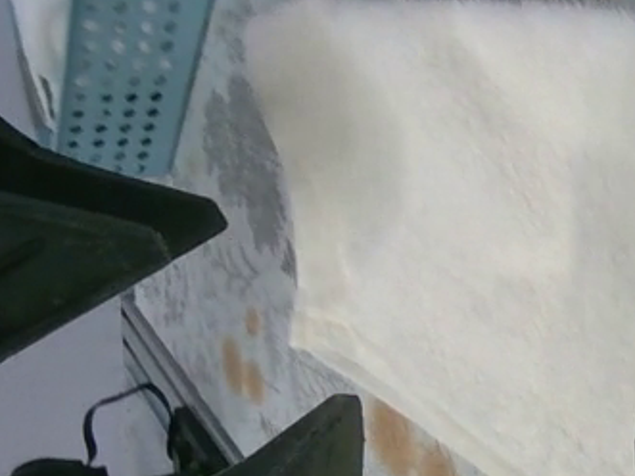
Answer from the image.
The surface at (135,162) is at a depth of 0.646 m.
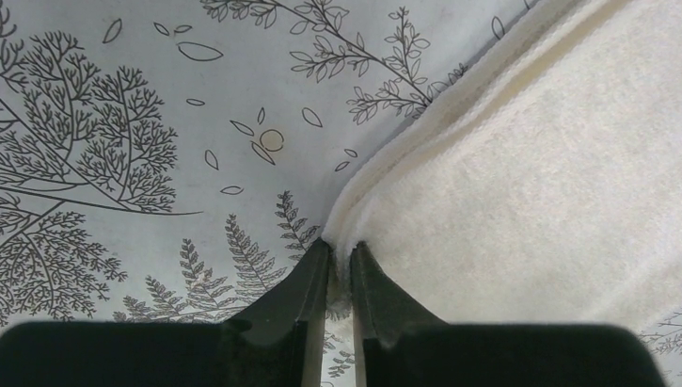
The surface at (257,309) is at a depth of 0.085 m.
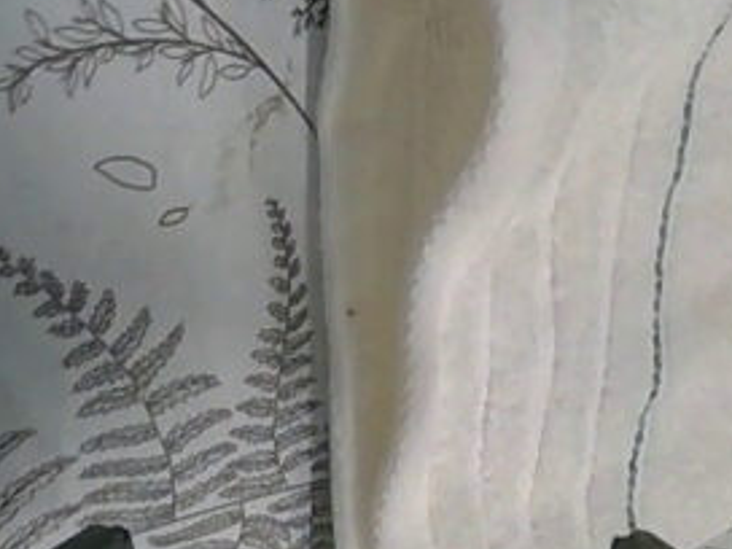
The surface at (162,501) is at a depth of 0.168 m.
